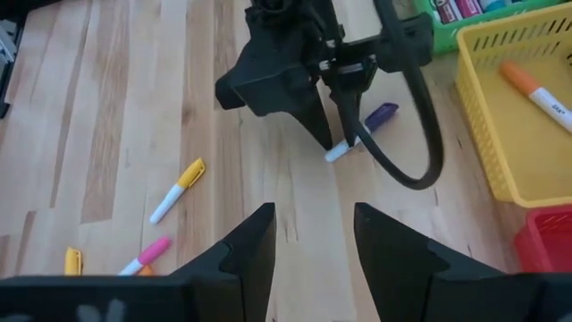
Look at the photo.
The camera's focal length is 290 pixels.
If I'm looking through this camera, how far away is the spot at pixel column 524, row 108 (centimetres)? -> 26.2
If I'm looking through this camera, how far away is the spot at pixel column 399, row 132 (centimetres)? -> 28.6
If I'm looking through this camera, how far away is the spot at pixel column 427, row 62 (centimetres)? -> 20.5
